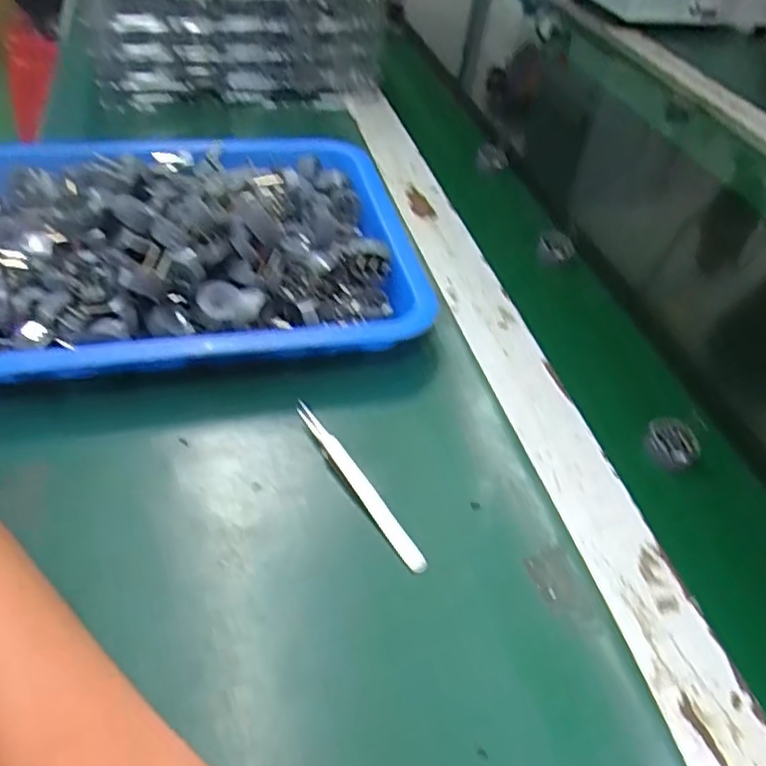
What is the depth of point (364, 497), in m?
0.34
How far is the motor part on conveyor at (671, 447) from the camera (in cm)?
39.4
